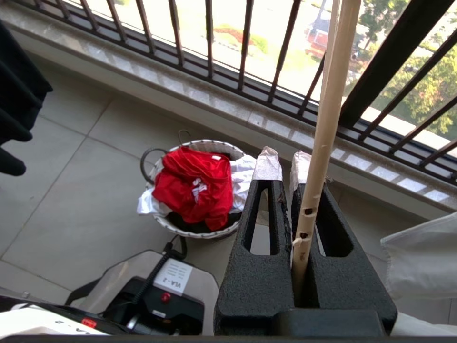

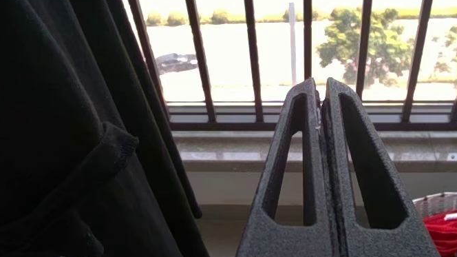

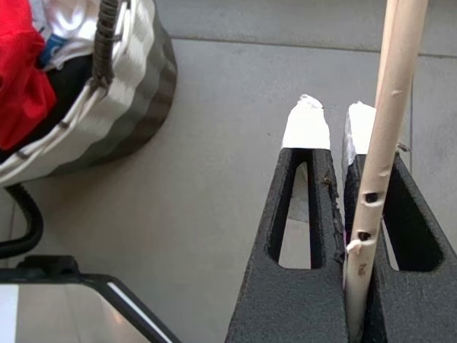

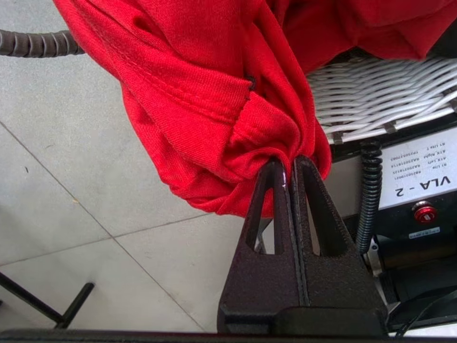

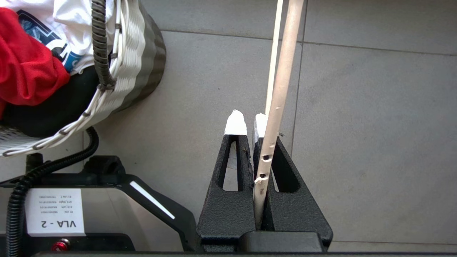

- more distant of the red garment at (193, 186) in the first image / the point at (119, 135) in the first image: point at (119, 135) in the first image
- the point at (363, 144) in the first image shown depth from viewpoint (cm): 115
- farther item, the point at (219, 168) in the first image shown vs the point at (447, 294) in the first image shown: point at (219, 168) in the first image shown
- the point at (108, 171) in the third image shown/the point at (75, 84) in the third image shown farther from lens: point at (108, 171) in the third image shown
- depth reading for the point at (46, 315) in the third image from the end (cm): 53
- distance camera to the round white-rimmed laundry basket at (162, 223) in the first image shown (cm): 105
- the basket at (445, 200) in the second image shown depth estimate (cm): 95
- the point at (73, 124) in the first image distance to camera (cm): 153
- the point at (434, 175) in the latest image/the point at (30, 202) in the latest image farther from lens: point at (434, 175) in the latest image
